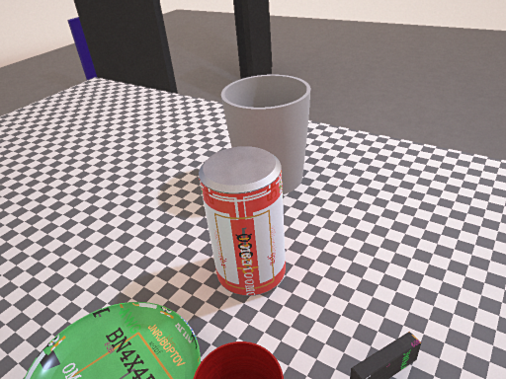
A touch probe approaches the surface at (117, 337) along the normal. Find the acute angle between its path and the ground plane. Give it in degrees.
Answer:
90
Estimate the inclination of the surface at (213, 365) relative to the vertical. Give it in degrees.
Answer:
6
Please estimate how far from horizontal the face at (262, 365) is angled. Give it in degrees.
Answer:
83
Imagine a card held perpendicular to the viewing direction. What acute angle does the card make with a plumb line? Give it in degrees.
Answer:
35
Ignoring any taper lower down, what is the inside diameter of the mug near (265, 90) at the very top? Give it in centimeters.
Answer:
9.2
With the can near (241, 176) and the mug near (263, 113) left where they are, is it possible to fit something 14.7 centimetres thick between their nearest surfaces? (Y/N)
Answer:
N.
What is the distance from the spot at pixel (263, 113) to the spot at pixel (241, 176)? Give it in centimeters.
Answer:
12.9
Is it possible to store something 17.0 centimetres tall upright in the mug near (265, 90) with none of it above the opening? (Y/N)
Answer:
N.
